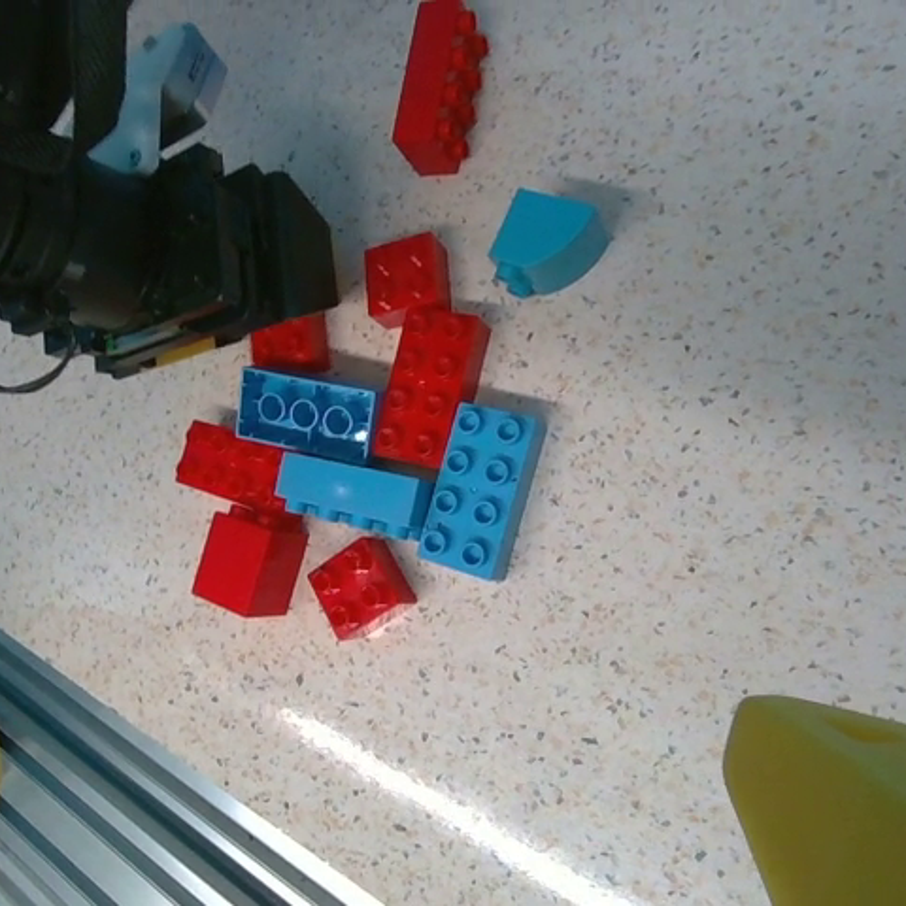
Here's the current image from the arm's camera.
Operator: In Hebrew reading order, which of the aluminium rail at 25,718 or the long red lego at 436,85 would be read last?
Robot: the aluminium rail
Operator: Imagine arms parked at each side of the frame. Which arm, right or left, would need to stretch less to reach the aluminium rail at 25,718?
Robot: left
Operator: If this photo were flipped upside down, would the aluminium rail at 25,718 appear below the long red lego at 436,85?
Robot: no
